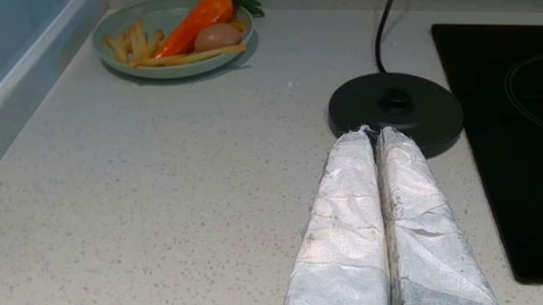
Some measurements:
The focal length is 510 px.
Locate the table with one point.

<139, 212>

Any pale green plate in view? Yes or no?

Yes.

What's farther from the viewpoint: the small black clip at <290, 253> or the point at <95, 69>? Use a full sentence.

No small black clip in view, so I can't say.

Give a pixel on the flat round dark-grey base disc, and its distance along the optical axis in mm.

<395, 108>, 520 mm

